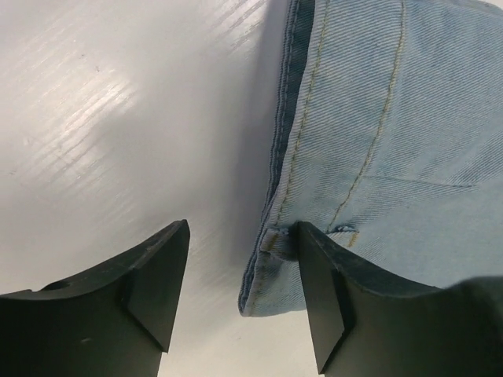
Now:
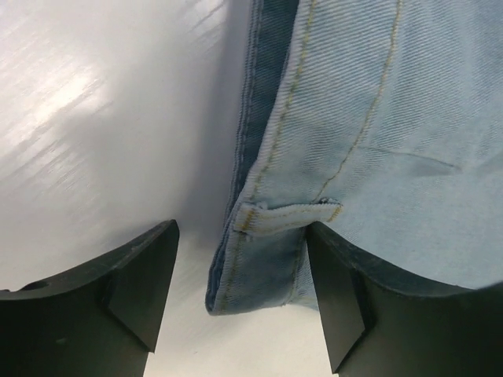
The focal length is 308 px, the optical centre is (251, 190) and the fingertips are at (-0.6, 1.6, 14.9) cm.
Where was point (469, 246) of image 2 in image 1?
[488, 253]
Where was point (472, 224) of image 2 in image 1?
[491, 233]
